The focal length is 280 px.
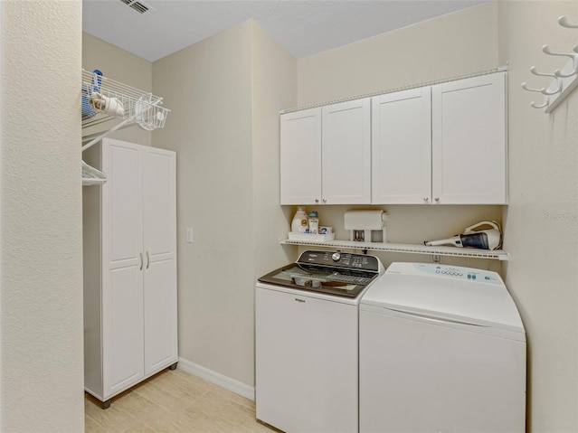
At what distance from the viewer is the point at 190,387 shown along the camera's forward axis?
7.17 ft

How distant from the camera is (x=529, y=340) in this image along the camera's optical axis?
1183 millimetres

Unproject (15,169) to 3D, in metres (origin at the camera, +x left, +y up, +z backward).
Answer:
(0.69, 0.12, -0.72)

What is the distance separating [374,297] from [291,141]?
53.8 inches

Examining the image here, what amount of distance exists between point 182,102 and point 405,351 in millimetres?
2420

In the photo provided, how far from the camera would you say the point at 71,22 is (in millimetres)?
822

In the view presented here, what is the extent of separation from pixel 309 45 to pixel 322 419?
268 cm

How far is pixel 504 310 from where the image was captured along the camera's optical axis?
1.30 meters

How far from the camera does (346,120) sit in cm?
206

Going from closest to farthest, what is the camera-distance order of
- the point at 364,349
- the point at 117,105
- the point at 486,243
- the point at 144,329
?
1. the point at 117,105
2. the point at 364,349
3. the point at 486,243
4. the point at 144,329

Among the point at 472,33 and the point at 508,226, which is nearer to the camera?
the point at 508,226

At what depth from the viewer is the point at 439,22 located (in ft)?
6.61

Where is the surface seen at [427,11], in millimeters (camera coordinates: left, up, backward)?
(-953, 1414, -1957)

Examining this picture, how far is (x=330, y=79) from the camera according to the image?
2.42 metres

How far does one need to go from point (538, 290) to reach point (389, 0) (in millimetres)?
1892

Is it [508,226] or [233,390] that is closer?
[508,226]

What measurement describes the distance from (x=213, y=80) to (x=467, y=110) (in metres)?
1.79

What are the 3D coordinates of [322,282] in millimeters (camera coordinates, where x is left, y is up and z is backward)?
(-209, -412, -1772)

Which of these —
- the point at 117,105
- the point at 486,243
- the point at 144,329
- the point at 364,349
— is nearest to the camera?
the point at 117,105

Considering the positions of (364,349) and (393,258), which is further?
(393,258)

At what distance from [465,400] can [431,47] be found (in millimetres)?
2192

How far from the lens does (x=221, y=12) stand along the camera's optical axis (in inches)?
77.1

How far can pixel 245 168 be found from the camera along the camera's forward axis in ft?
6.79
